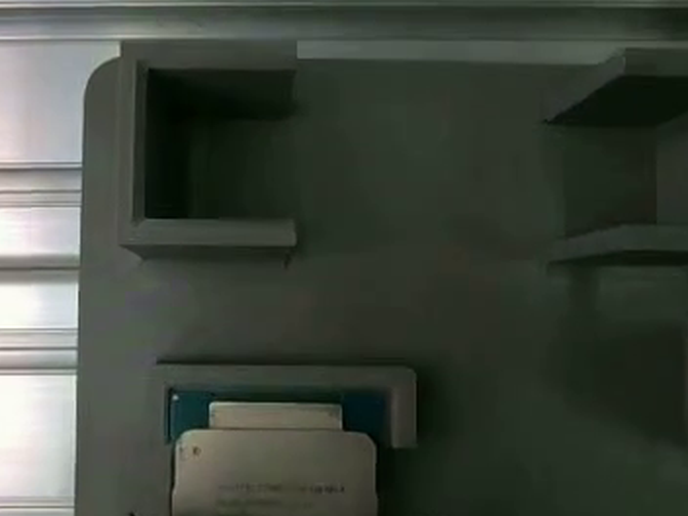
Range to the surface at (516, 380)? approx. 18.5 cm
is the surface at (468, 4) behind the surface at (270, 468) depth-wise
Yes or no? yes
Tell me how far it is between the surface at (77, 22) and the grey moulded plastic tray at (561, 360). approx. 14.1 cm
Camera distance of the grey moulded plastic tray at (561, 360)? approx. 18.6 cm
